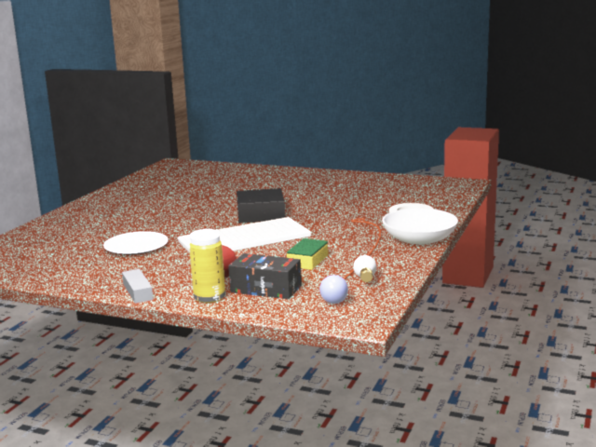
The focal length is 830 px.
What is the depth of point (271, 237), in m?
2.033
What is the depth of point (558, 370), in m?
2.858
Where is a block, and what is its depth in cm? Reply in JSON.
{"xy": [137, 286], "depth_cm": 172.5}
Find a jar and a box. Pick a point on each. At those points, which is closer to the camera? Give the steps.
Jar: at (207, 265), depth ~ 167.0 cm
Box: at (260, 205), depth ~ 217.6 cm
Comparison: 167.0 < 217.6
Closer to the camera: jar
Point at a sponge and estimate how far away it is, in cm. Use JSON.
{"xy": [309, 252], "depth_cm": 185.3}
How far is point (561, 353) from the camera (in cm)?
297.2
